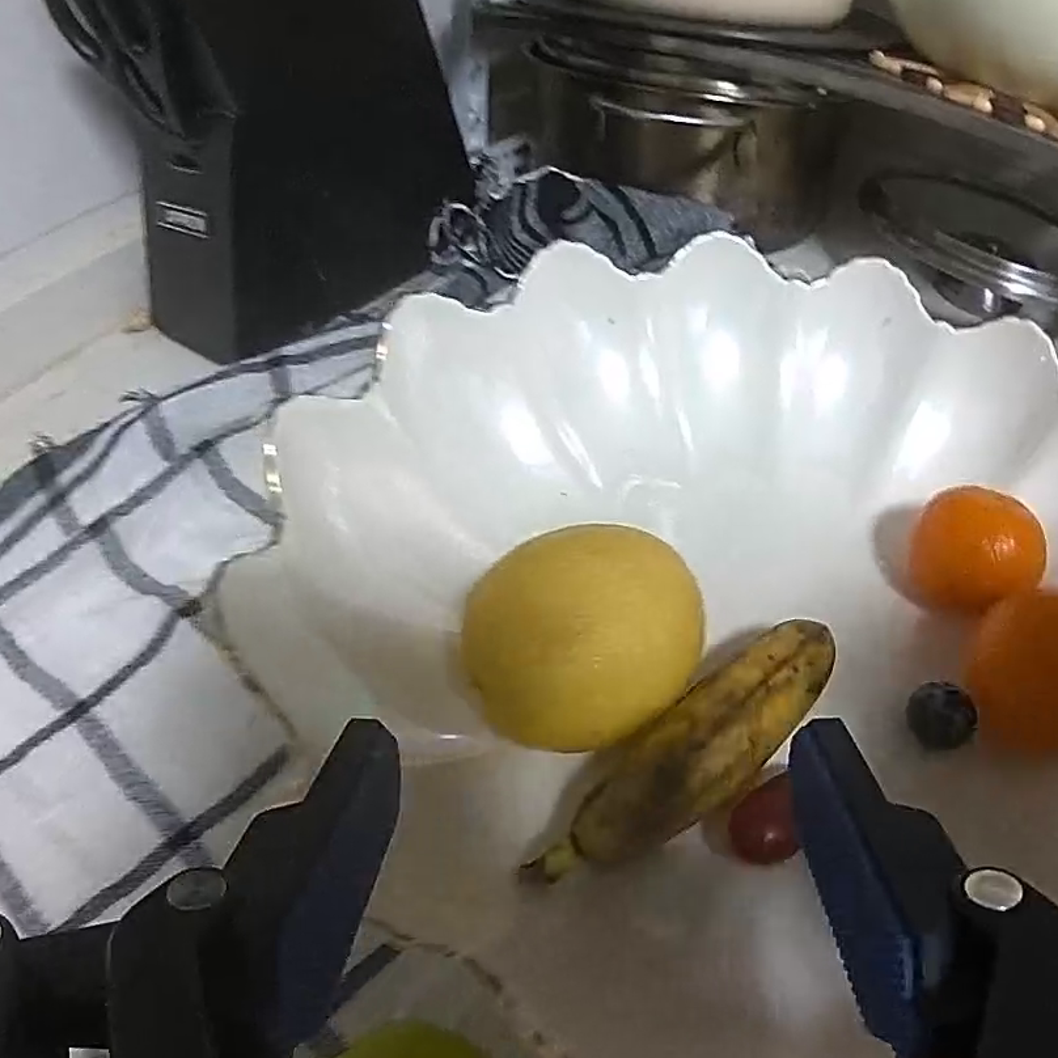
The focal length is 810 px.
1. Is the lemon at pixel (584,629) narrow enough to fit in the gripper, which opens to 8 cm? Write 1 for yes and 0 for no.
1
2. If the robot picked up the black knife block at pixel (300,197), which way would it have to carry it in the image to reach the lemon, down or up?
down
3. If the white scalloped bowl at pixel (750,415) stays put, which way does the black knife block at pixel (300,197) go to reach it, right or left?
right
4. which direction does the white scalloped bowl at pixel (750,415) need to be dragged to reach the lemon, right or left?
left
5. To reach where the lemon sits, must the white scalloped bowl at pixel (750,415) move closer to the camera or farther from the camera?
closer
6. If the white scalloped bowl at pixel (750,415) were slid to the lemon, which way would it move in the image, down or up?
down
7. What is the depth of the lemon relative to the black knife block at pixel (300,197), as seen from the camera: closer or farther?
closer
